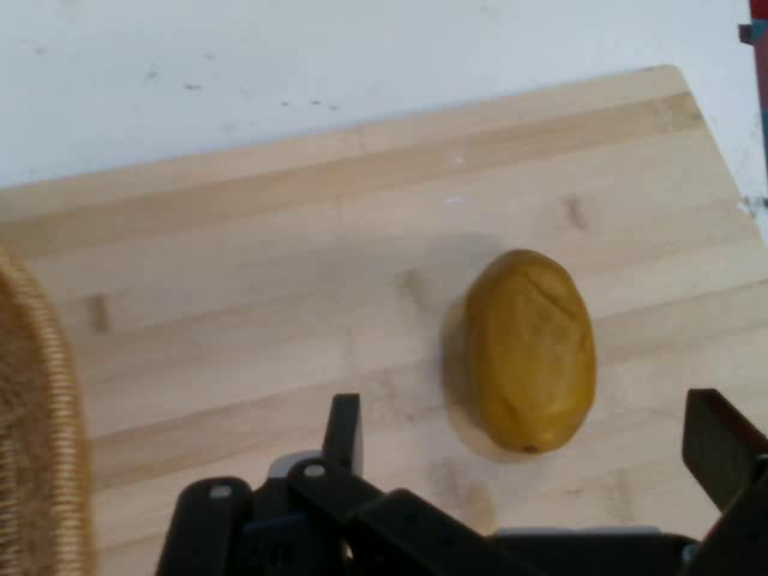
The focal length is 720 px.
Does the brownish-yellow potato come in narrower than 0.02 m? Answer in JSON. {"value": false}
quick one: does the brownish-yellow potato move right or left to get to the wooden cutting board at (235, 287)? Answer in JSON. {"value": "left"}
